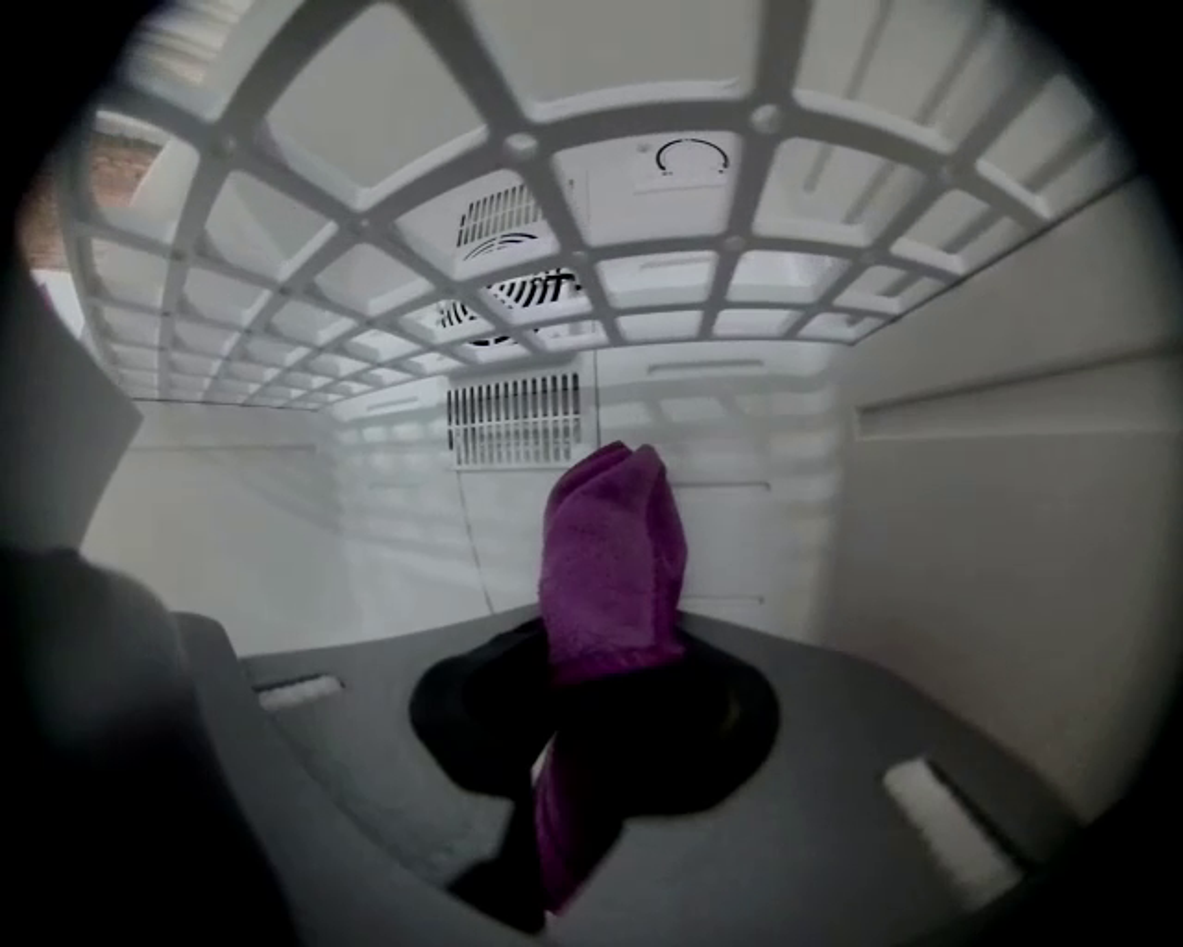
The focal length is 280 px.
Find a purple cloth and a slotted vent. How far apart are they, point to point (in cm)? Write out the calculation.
Purple cloth: pixel (614, 541), depth ≈ 9.3 cm
Slotted vent: pixel (524, 422), depth ≈ 14.8 cm
Gap across the image ≈ 6.7 cm
Depth gap = 14.8 - 9.3 = 5.5 cm
Straight-line distance = √(gap across the image² + depth gap²) = √(6.7² + 5.5²) = 8.7 cm
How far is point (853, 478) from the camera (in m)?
0.107
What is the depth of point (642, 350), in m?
0.132
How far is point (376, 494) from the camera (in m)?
0.174
